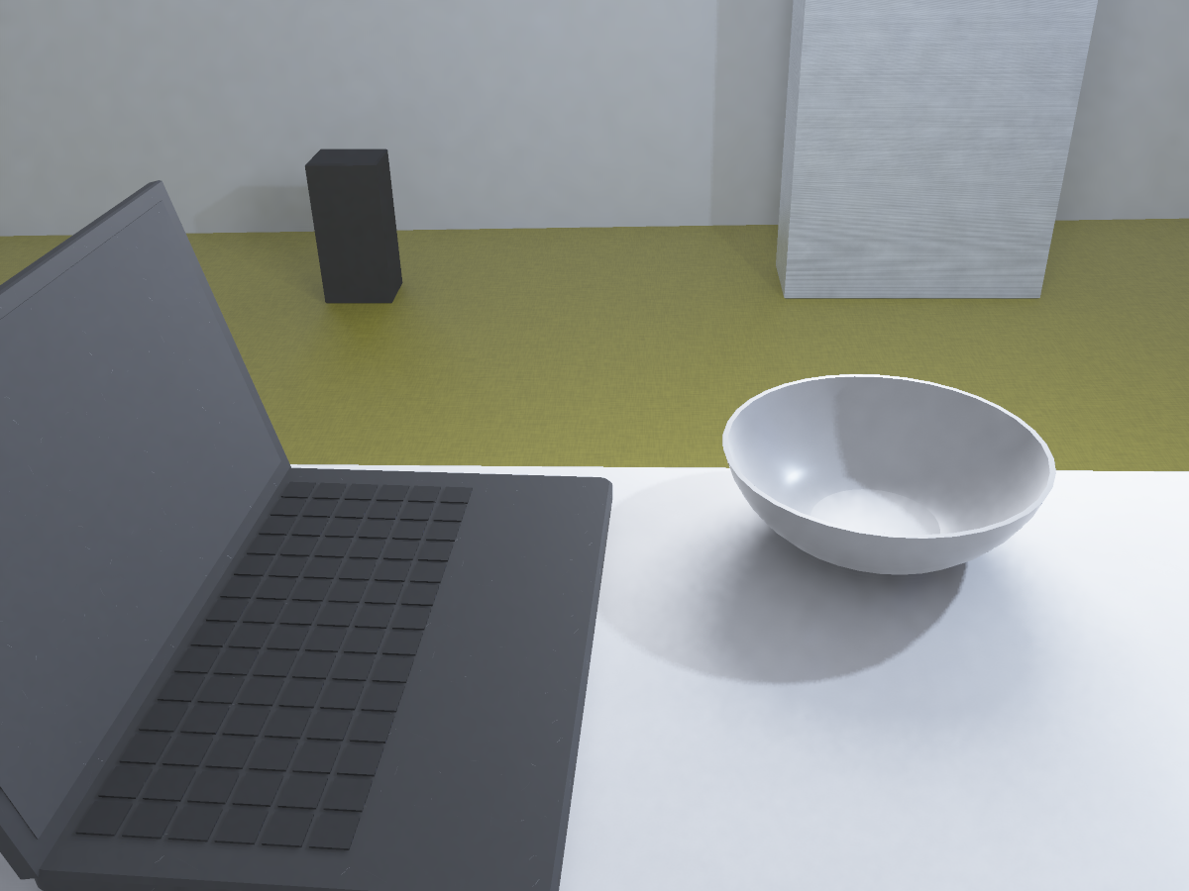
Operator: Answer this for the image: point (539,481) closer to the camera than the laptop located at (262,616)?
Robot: no
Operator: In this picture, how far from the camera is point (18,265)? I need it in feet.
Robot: Close to 9.5 ft.
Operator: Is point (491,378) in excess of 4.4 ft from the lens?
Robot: yes
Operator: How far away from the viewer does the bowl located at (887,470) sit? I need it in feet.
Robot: It's roughly 2.2 ft from the lens.
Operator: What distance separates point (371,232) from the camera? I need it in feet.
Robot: Estimated at 8.4 ft.
